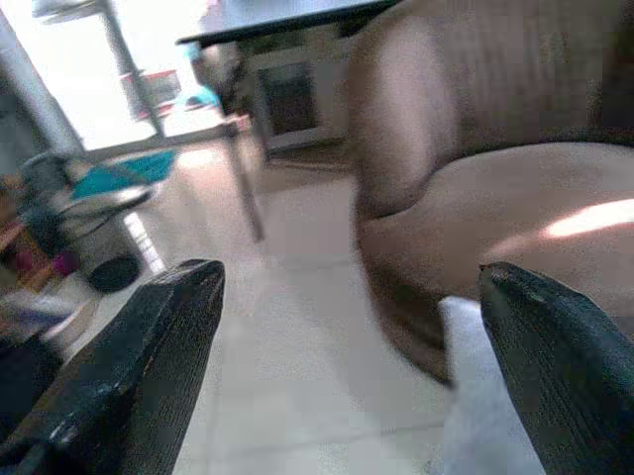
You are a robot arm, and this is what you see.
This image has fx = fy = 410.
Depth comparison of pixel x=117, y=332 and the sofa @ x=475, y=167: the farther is the sofa @ x=475, y=167.
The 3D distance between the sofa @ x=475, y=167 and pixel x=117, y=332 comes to 37 inches.
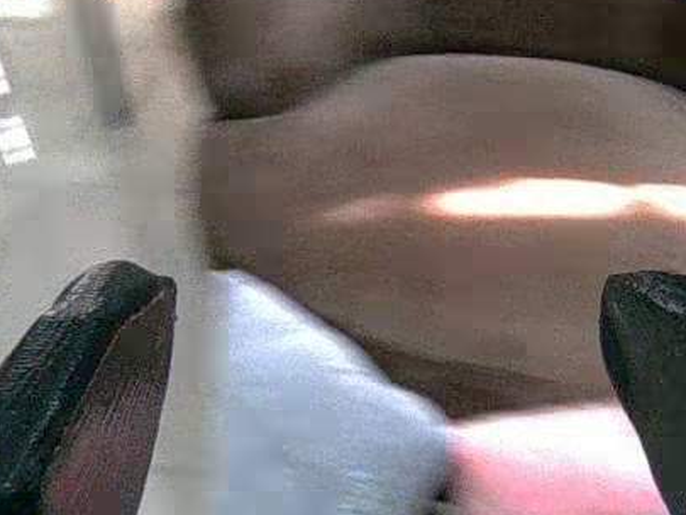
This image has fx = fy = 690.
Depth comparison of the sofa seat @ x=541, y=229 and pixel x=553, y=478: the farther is the sofa seat @ x=541, y=229.
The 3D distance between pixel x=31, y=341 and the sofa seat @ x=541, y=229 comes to 23 inches.
